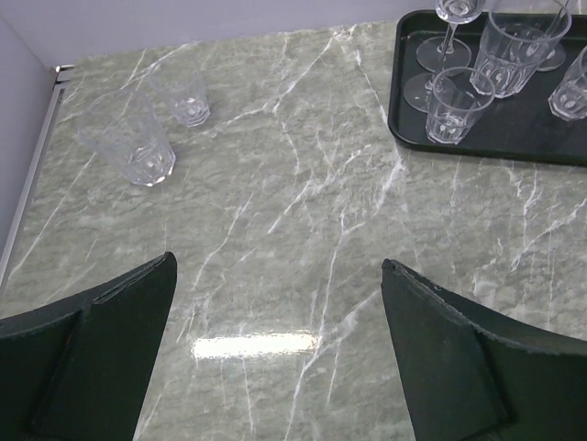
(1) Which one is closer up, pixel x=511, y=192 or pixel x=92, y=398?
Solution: Pixel x=92, y=398
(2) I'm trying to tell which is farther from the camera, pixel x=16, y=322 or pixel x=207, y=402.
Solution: Pixel x=207, y=402
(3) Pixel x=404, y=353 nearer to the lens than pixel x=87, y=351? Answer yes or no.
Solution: No
